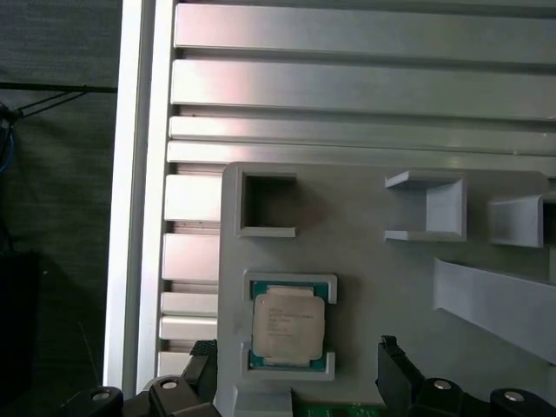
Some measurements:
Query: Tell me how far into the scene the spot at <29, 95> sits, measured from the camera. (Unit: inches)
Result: 40.1 inches
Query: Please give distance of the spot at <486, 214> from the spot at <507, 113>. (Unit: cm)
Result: 7.3 centimetres
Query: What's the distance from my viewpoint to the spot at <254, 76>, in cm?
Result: 23.6 centimetres
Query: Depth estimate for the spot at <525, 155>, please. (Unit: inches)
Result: 9.2 inches
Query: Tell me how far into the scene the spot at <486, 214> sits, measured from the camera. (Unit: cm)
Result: 22.6 centimetres
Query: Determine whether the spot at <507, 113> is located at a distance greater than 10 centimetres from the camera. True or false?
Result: true
